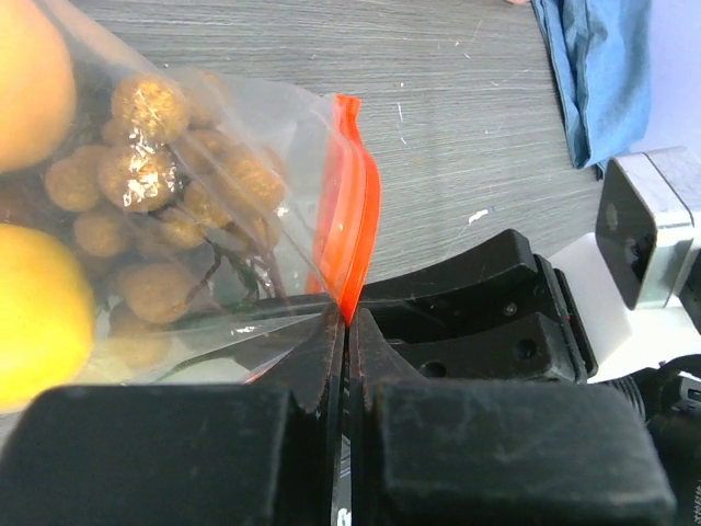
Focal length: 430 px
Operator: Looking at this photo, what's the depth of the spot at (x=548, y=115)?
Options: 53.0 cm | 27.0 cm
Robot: 53.0 cm
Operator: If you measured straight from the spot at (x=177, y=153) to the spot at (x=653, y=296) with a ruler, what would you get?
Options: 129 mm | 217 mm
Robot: 217 mm
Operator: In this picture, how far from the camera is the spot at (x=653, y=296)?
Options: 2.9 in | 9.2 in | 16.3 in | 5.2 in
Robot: 5.2 in
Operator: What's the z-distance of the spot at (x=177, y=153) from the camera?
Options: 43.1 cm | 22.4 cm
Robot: 22.4 cm
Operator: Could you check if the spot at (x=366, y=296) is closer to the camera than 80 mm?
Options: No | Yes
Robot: No
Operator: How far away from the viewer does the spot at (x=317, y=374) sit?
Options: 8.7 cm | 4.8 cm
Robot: 8.7 cm
